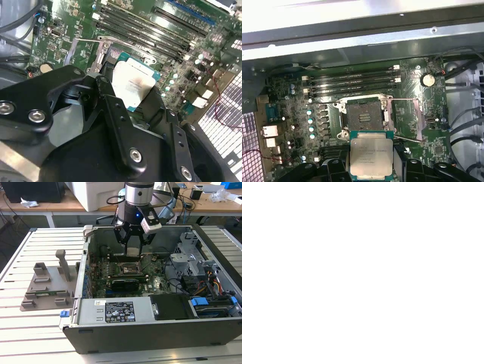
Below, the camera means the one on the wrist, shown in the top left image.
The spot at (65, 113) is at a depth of 0.243 m.
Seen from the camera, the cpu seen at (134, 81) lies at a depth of 0.145 m.
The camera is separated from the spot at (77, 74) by 0.106 m.
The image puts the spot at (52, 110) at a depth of 0.092 m.
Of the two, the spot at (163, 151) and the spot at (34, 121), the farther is the spot at (163, 151).
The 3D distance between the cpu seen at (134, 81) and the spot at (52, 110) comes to 0.080 m.
